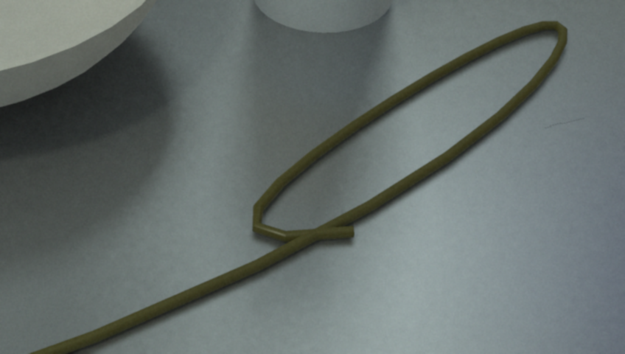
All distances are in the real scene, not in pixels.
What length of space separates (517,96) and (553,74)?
27mm

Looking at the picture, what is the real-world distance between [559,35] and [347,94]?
0.095 m

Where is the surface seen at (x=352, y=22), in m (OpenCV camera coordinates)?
(0.016, -0.063, 0.473)

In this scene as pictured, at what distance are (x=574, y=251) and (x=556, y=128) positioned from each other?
64 millimetres

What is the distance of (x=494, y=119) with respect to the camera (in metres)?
0.429

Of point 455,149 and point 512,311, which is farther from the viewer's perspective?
point 455,149

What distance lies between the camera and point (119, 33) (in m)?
0.403

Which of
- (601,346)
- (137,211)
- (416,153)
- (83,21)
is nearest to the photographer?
(601,346)

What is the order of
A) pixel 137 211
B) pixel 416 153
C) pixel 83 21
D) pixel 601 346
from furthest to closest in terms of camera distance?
pixel 83 21 → pixel 416 153 → pixel 137 211 → pixel 601 346

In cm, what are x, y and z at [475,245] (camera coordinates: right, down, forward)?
(5.4, 2.3, 38.5)

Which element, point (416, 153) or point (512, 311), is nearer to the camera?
point (512, 311)

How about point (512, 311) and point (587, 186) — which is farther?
point (587, 186)

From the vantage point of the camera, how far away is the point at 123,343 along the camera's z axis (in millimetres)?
349

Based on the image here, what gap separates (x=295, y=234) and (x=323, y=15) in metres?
0.121

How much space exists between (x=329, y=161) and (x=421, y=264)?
58 millimetres

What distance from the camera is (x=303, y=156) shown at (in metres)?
0.411

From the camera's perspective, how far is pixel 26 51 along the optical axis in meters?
0.451

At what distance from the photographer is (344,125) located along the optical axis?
1.409ft

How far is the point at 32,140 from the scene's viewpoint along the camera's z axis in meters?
0.418

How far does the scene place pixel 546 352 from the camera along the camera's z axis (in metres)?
0.351

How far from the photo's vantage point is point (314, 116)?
0.433 metres

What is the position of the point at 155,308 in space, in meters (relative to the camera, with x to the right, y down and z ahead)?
(-0.048, 0.040, 0.355)

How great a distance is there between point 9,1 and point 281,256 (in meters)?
0.182
